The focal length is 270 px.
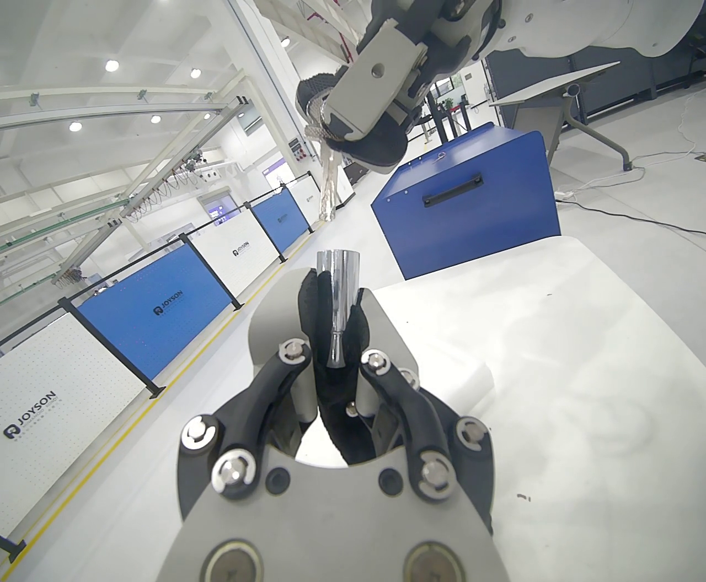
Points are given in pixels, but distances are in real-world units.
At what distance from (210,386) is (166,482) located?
2.637ft

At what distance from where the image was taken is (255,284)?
168.86 inches

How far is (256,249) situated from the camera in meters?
4.268

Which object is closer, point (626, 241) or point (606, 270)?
point (606, 270)

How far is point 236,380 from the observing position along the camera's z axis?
2033 mm

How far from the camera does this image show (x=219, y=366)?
7.879ft

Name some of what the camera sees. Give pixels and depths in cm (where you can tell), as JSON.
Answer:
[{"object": "key", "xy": [327, 189]}, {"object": "lock", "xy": [336, 297], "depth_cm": 11.6}]

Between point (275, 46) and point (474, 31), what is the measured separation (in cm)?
616.3

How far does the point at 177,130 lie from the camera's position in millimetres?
5539

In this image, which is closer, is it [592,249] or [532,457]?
[532,457]

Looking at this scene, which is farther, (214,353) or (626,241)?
(214,353)

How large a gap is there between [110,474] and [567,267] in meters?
2.820

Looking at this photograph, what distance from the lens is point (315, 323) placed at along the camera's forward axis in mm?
114

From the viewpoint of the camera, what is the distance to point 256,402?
7.6cm

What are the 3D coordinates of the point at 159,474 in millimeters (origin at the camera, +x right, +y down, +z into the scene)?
(-1081, 1079, 1517)

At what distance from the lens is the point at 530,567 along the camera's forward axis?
192 millimetres

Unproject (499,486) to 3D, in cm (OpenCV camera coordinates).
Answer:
(16.4, 19.3, 25.4)

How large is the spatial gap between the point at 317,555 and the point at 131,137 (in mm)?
7293
